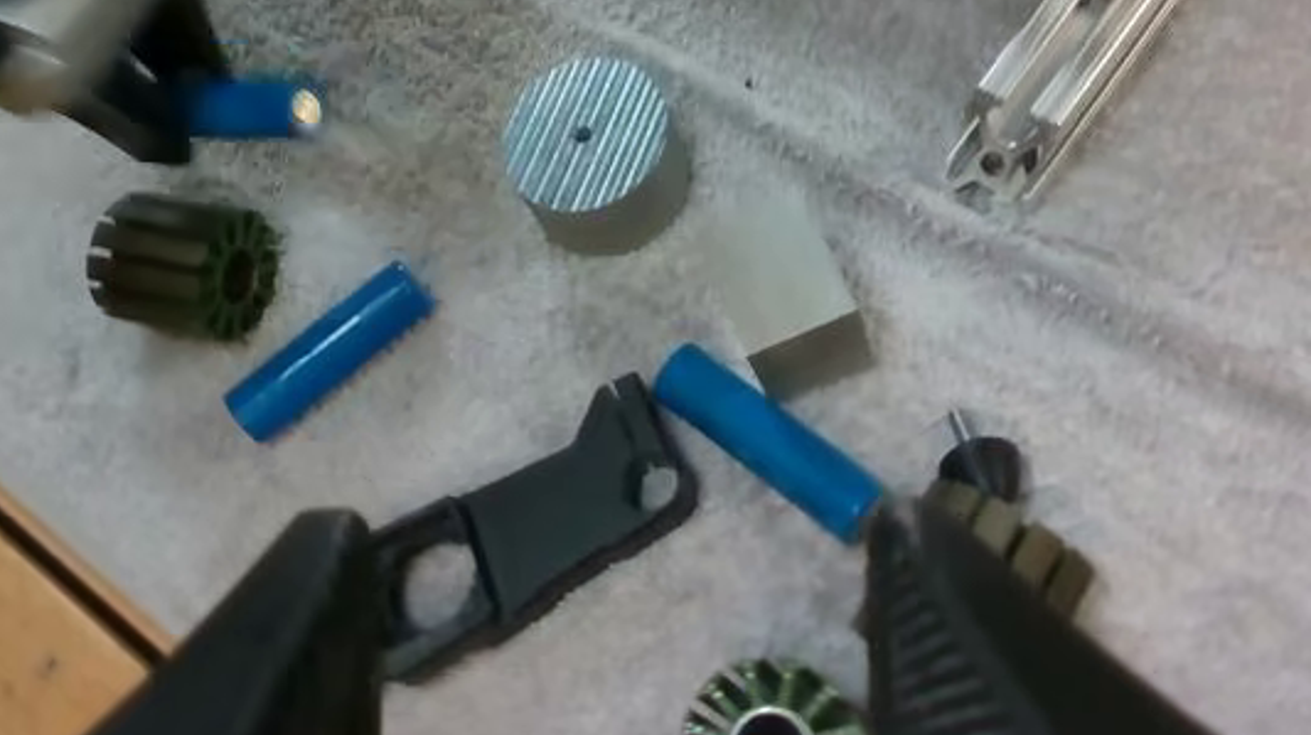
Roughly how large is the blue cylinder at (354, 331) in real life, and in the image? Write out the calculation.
Physical size ≈ 6.5 cm
Endpoints: (239, 425), (417, 281)
Size in the image = sqrt((417 - 239)^2 + (425 - 281)^2) = 229 px
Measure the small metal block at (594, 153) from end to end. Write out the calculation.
Physical size ≈ 5.7 cm
Endpoints: (552, 70), (639, 243)
Size in the image = sqrt((639 - 552)^2 + (243 - 70)^2) = 194 px
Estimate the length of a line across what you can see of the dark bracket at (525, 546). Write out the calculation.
Physical size ≈ 3.4 cm
Endpoints: (487, 487), (559, 599)
Size in the image = sqrt((559 - 487)^2 + (599 - 487)^2) = 133 px
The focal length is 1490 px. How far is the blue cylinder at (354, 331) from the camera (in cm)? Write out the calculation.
Depth = focal length * physical size / size in the image = 1490 * 6.5 / 229 = 42.3 cm
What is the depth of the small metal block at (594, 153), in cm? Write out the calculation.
Depth = focal length * physical size / size in the image = 1490 * 5.7 / 194 = 43.8 cm
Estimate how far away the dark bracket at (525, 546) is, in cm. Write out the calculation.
Depth = focal length * physical size / size in the image = 1490 * 3.4 / 133 = 38.1 cm
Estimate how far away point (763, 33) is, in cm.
44.9
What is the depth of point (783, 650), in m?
0.368
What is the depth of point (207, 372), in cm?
45.8
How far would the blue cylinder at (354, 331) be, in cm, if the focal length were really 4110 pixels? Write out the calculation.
Depth = focal length * physical size / size in the image = 4110 * 6.5 / 229 = 116.7 cm
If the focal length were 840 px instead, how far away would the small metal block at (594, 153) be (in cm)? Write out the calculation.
Depth = focal length * physical size / size in the image = 840 * 5.7 / 194 = 24.7 cm
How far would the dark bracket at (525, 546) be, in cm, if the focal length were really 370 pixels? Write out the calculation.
Depth = focal length * physical size / size in the image = 370 * 3.4 / 133 = 9.5 cm
